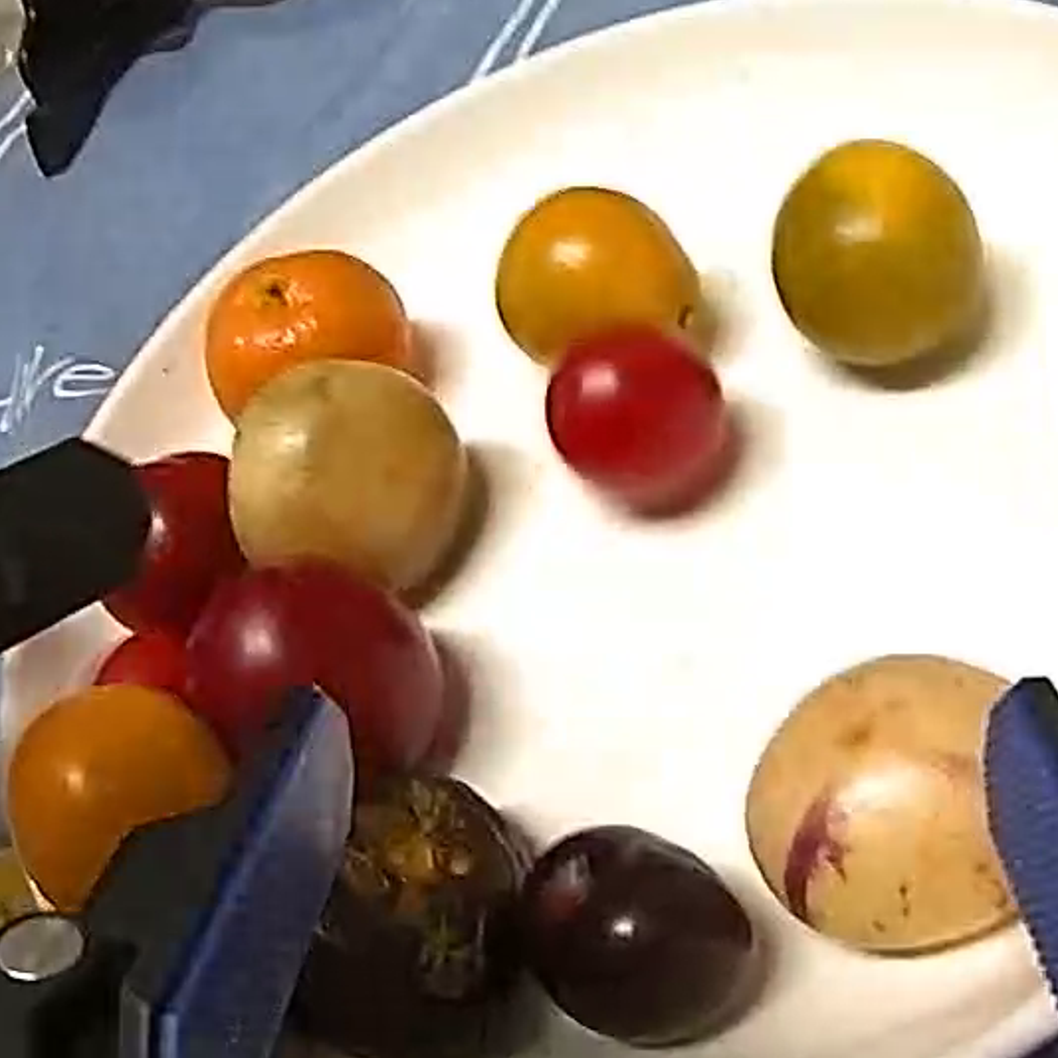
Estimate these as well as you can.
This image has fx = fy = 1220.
i need the depth for the red tomato at 633,401
[metres] Roughly is fine. Digits only. -> 0.20
Say which is more distant from the camera: the orange at 280,312 or the tan fruit at 864,795. -> orange
With the gripper opened to 0.05 meters, will the red tomato at 633,401 fit between the fingers? -> yes
